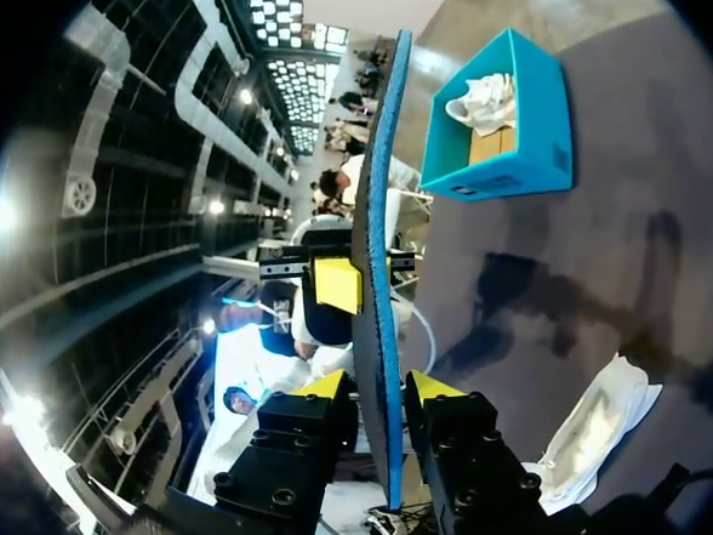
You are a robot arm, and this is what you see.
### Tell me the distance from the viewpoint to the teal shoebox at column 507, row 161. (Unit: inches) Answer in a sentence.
The z-distance from the camera to the teal shoebox at column 507, row 161 is 12 in.

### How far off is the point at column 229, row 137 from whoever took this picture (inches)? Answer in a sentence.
The point at column 229, row 137 sits 225 in from the camera.

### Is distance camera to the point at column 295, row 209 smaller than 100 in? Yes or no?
No

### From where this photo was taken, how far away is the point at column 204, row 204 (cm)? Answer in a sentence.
From the lens, the point at column 204, row 204 is about 569 cm away.

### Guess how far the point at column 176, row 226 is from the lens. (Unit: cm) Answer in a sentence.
The distance from the camera to the point at column 176, row 226 is 493 cm.

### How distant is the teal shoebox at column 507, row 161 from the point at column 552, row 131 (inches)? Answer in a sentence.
The real-world distance between the point at column 552, row 131 and the teal shoebox at column 507, row 161 is approximately 4 in.

